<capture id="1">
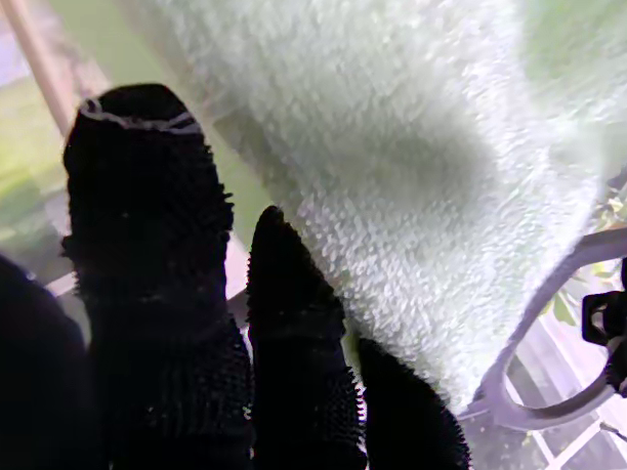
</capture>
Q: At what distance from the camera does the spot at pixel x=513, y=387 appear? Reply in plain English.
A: I'd say 585 millimetres.
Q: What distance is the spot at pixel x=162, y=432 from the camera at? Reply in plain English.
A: I'd estimate 76 millimetres.
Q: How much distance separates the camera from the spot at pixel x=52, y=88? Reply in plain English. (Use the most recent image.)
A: Around 385 millimetres.
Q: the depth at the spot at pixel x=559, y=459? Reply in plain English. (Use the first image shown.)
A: 576 millimetres or so.
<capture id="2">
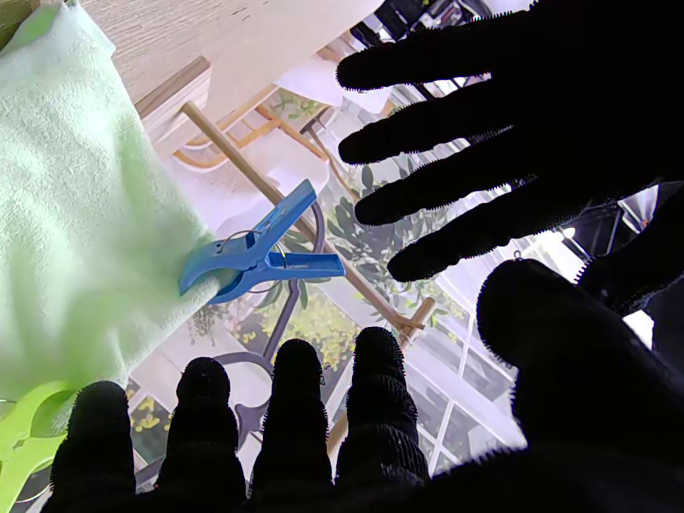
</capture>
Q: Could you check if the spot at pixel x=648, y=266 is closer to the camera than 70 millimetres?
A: No
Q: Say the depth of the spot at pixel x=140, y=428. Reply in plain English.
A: 440 millimetres from the camera.
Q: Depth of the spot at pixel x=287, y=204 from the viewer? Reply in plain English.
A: Approximately 326 millimetres.
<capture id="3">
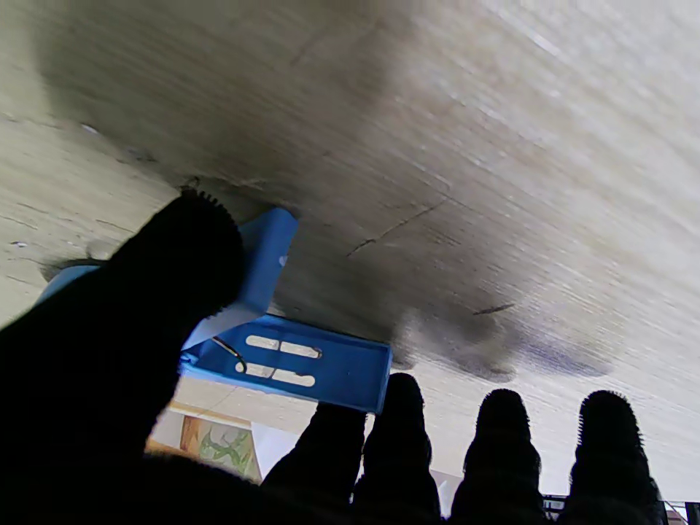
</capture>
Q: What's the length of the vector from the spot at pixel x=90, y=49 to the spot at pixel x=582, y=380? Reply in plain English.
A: Approximately 189 millimetres.
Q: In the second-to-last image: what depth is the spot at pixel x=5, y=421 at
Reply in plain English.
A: I'd estimate 224 millimetres.
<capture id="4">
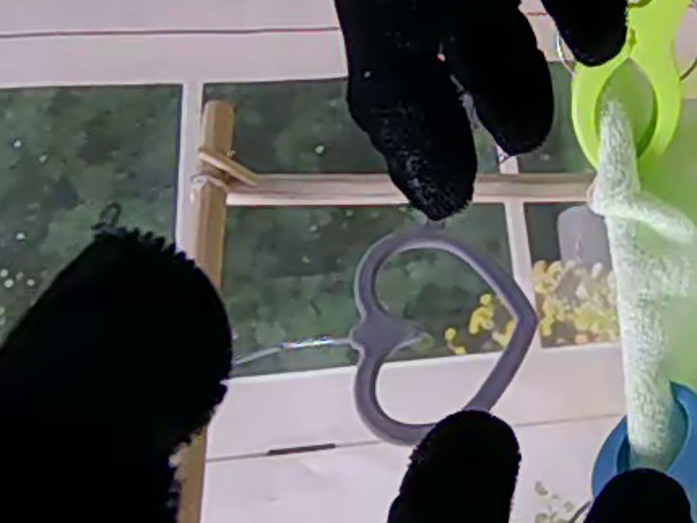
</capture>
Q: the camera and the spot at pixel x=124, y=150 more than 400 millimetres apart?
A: Yes
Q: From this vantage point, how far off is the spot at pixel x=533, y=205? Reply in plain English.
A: Estimated at 621 millimetres.
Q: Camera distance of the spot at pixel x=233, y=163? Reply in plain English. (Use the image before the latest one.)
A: Looks like 93 millimetres.
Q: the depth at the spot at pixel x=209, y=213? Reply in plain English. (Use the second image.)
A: It's 608 millimetres away.
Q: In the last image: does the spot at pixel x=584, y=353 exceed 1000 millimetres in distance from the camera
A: No
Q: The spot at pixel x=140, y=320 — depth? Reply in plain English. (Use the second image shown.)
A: Roughly 299 millimetres from the viewpoint.
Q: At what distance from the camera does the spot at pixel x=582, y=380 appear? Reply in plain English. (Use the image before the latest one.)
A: 160 millimetres, roughly.
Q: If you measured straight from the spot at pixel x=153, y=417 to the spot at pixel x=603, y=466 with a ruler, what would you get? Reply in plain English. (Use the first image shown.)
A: It comes to 663 millimetres.
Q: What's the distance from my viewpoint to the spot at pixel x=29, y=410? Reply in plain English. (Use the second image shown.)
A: 239 millimetres or so.
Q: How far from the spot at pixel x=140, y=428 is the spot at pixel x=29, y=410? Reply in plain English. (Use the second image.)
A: Looks like 227 millimetres.
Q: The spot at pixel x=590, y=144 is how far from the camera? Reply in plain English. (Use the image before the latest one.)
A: 69 millimetres.
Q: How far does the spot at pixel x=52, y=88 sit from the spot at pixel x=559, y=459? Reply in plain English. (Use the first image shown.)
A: Roughly 586 millimetres in a straight line.
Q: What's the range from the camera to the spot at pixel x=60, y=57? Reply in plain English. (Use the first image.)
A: Maybe 390 millimetres.
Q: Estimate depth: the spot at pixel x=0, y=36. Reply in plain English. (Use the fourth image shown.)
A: Its depth is about 672 millimetres.
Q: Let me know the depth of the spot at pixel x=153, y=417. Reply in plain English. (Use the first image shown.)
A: 77 millimetres from the camera.
